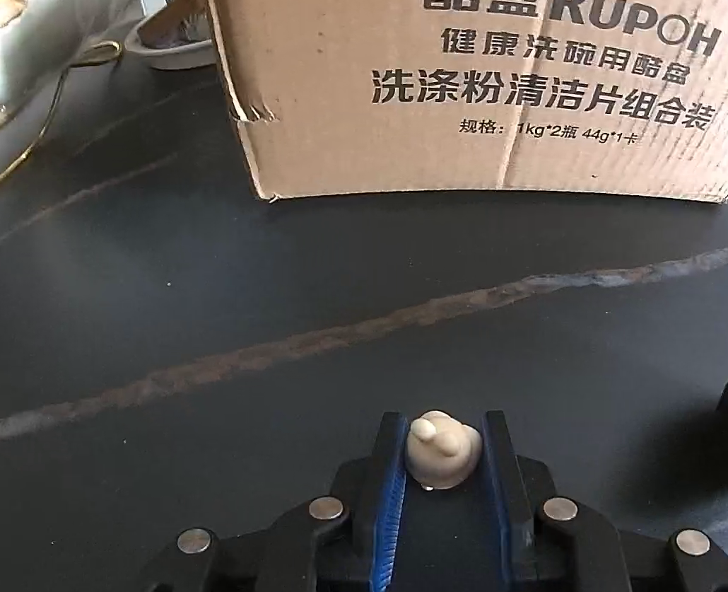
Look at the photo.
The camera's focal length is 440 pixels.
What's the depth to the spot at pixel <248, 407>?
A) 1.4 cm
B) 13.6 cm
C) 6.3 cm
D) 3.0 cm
B
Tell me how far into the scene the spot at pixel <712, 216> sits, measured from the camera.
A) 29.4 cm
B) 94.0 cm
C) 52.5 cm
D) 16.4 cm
D
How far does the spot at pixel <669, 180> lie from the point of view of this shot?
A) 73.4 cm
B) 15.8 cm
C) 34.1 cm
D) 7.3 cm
B
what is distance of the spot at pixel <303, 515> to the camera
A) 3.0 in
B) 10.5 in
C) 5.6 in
A
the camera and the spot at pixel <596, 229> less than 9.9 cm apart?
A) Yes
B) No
B
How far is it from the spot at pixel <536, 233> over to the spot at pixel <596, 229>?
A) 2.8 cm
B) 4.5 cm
A
